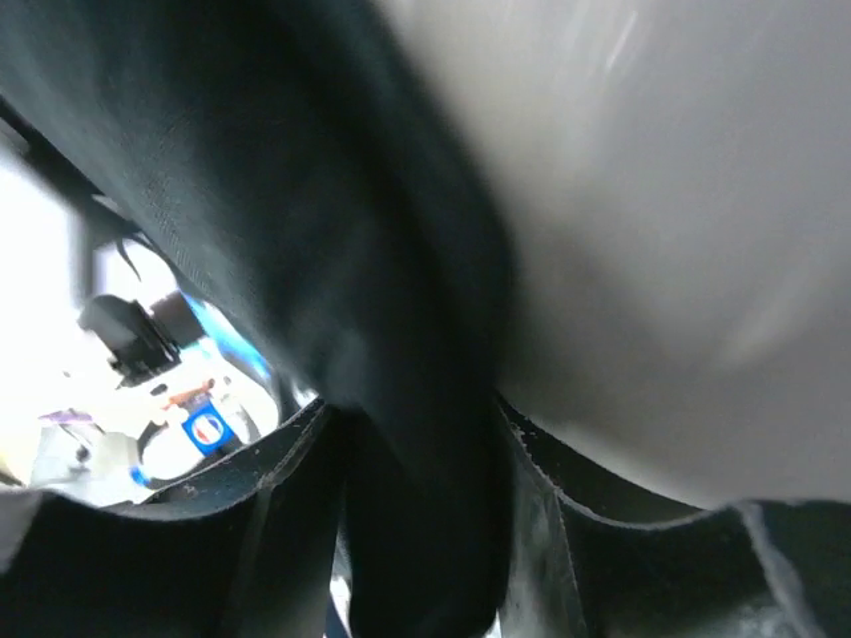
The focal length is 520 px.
In the pointing direction, the distance still to close between the jaws and the black cloth at x=267, y=136 is 15 millimetres.
Relative to the end effector, the black cloth at x=267, y=136 falls on the left.
